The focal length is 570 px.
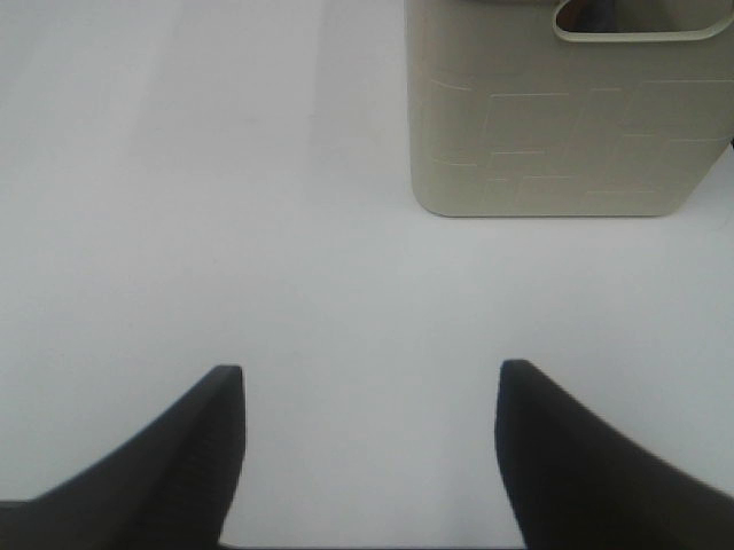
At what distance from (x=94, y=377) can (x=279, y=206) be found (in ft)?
0.59

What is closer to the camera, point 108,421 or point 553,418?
point 553,418

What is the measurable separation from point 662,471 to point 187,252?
39.9cm

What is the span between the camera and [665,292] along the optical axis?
16.04 inches

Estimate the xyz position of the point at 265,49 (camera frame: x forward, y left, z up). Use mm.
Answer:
(590, 104, 211)

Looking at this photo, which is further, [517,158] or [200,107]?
[200,107]

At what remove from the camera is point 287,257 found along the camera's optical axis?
0.43 meters

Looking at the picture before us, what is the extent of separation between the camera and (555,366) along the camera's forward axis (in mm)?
375

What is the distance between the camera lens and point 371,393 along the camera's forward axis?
1.201ft

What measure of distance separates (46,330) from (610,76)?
39.4 centimetres

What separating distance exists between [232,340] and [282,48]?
13.27 inches

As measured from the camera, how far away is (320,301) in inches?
16.03

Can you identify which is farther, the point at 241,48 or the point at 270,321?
the point at 241,48

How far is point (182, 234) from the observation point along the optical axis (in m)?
0.45

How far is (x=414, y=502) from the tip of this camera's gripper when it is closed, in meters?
0.23

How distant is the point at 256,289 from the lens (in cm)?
41.5

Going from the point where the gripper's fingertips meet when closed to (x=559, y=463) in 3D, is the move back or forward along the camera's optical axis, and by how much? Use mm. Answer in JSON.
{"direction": "back", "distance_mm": 31}

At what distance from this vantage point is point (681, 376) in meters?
0.37

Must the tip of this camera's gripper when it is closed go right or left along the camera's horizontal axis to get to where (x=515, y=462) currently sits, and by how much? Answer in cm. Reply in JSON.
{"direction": "right", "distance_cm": 2.8}

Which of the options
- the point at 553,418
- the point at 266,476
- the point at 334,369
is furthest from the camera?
the point at 334,369

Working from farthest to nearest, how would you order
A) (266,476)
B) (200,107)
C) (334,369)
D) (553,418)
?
(200,107) → (334,369) → (266,476) → (553,418)

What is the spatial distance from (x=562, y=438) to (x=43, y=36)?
68.9 centimetres

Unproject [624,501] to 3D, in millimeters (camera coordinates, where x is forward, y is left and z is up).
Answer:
(70, -31, -30)

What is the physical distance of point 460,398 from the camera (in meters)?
0.36

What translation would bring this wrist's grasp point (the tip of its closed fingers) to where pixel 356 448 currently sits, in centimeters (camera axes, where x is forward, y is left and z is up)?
(22.5, 0.7, -8.5)

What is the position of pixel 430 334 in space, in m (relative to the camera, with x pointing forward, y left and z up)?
(0.391, -0.043, -0.054)

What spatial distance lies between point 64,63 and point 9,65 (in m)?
0.06
